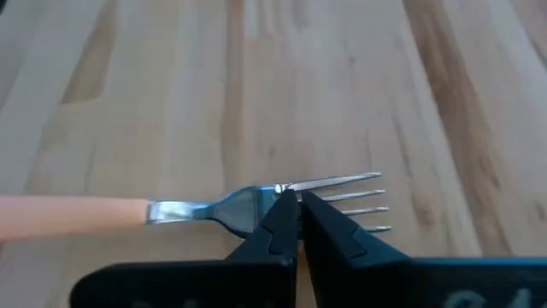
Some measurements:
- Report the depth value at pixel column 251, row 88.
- about 14.3 centimetres
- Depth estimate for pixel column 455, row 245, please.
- about 9.7 centimetres
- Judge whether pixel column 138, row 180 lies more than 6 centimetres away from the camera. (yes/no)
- yes
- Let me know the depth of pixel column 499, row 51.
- about 11.9 centimetres
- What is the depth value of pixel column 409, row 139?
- about 11.4 centimetres
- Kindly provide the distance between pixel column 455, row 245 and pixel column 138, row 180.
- about 14.1 centimetres
